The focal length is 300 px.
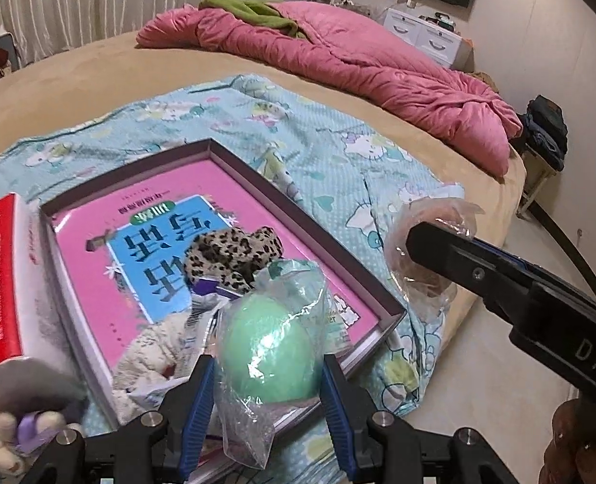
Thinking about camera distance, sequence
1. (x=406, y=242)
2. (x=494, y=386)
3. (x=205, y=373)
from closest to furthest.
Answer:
1. (x=205, y=373)
2. (x=406, y=242)
3. (x=494, y=386)

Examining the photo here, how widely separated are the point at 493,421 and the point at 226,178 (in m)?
1.059

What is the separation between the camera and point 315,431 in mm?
177

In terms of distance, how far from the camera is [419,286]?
13.1cm

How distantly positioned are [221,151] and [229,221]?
0.105m

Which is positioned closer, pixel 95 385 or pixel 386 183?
pixel 95 385

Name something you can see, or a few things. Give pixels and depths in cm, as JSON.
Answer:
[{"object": "plastic bag", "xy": [269, 352], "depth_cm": 10.4}, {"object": "shallow box tray", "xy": [234, 162], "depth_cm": 33.2}]

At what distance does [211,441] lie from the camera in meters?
0.146

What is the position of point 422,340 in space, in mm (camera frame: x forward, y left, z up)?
(250, -120, -88)

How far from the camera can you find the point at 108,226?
0.255m

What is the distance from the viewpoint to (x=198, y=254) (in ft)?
0.775

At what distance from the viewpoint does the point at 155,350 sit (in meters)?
0.170

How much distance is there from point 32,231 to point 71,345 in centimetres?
11.3

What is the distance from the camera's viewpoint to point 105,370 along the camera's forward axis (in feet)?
0.551

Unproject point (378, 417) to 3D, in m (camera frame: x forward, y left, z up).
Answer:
(0.071, -0.024, -0.049)

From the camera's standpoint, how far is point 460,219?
0.121m

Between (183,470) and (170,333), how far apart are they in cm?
14.0

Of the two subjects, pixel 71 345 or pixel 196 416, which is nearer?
pixel 196 416
